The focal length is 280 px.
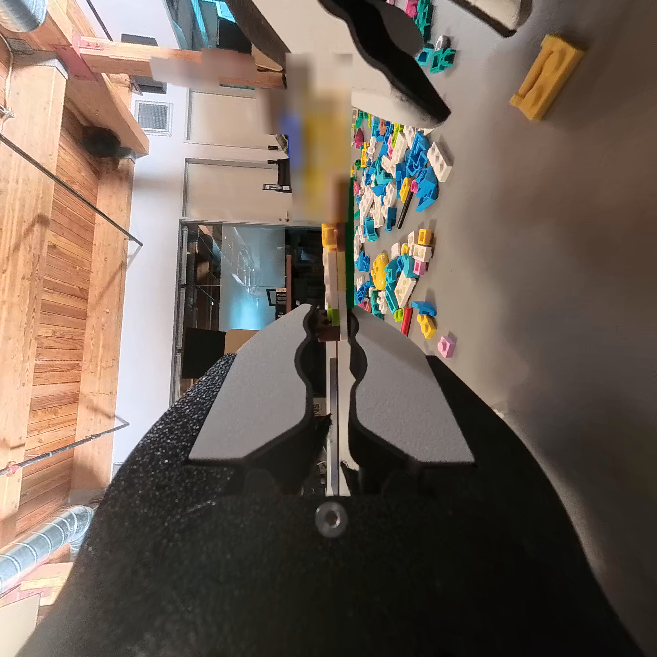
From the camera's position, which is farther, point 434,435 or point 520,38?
point 520,38

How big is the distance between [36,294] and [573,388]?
3580mm

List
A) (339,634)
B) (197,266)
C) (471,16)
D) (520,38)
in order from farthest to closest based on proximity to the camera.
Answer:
1. (197,266)
2. (471,16)
3. (520,38)
4. (339,634)

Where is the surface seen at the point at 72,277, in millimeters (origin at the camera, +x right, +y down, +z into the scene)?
(-3076, -610, 3310)

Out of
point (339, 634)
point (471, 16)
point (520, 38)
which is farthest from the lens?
point (471, 16)

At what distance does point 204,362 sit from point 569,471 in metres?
1.701

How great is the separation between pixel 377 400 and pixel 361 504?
30 mm

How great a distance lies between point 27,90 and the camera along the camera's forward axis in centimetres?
258.4

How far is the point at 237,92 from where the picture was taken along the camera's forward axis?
14.184ft

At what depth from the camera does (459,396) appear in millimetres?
79

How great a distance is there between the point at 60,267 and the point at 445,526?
14.536 feet

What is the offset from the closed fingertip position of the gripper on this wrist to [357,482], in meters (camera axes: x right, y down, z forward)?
(0.031, 0.173, 0.148)

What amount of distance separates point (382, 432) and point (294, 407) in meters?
0.024

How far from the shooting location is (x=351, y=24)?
89 mm

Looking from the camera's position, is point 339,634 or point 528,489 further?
point 528,489

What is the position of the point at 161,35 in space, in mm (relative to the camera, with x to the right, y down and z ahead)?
(-2245, -3939, 3709)

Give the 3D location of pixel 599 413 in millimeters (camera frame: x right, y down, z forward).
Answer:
(68, 21, 69)

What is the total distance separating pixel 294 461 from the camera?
0.074 metres

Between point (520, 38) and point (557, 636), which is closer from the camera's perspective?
point (557, 636)

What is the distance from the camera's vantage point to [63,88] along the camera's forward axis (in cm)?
271.7

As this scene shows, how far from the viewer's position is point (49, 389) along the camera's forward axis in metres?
2.996

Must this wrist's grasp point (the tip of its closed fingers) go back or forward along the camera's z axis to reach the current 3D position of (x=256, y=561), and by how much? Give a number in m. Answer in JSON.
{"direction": "back", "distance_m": 0.099}

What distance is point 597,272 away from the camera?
0.069 m

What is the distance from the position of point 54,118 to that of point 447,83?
4.111 metres

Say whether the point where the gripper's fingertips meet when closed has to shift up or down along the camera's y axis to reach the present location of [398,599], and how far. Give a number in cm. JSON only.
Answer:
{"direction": "down", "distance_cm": 5.0}

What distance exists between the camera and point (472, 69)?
0.120 metres

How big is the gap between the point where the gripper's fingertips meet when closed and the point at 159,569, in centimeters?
11.4
